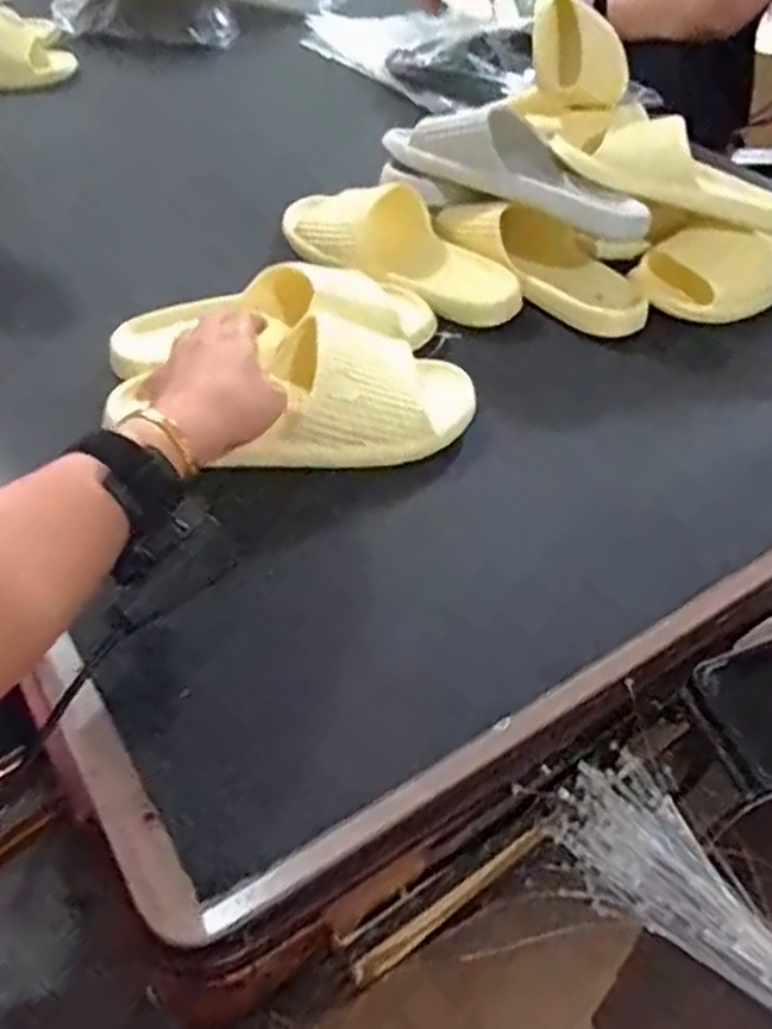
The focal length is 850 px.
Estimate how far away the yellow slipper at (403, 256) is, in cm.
76.9
